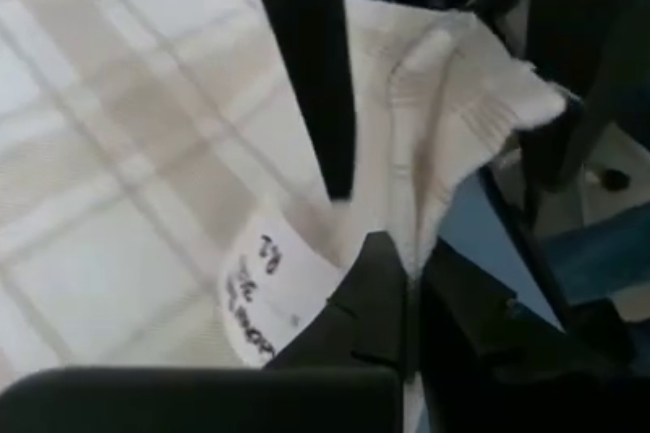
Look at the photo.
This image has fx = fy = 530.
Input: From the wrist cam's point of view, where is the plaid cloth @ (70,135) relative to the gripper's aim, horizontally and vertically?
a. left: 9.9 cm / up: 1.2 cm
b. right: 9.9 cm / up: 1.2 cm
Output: a
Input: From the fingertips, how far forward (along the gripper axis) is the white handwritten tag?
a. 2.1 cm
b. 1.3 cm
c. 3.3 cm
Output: c
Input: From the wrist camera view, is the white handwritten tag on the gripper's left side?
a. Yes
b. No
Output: a
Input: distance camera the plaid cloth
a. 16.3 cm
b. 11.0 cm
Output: a
